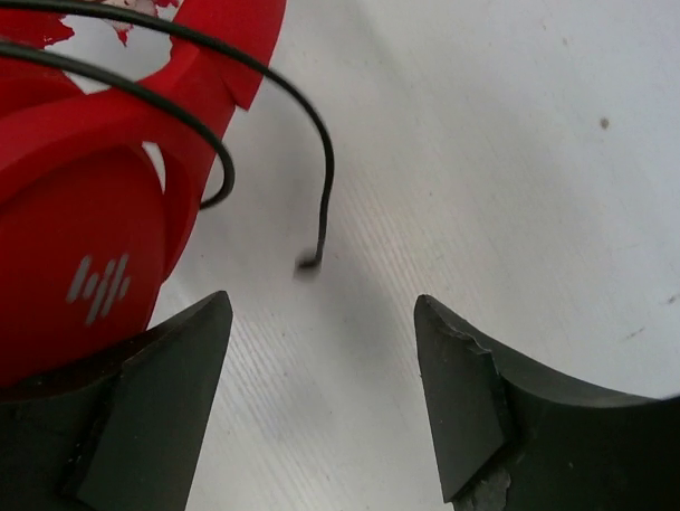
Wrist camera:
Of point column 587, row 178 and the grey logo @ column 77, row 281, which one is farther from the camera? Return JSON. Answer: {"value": "point column 587, row 178"}
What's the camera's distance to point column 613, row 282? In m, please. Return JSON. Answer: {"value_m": 0.256}
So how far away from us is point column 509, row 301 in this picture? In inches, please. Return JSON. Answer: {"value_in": 10.2}
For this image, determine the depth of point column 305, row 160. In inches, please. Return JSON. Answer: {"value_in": 10.5}
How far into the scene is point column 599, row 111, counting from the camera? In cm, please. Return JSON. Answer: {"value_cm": 26.0}
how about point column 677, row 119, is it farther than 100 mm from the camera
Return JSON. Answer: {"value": true}
